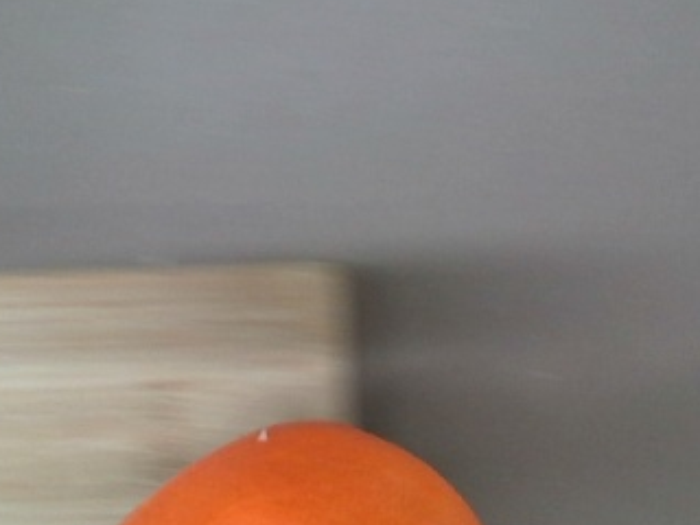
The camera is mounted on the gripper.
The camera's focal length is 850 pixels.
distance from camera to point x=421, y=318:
28.4 centimeters
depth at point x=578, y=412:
29.1 centimeters
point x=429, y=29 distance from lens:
27.2 centimeters
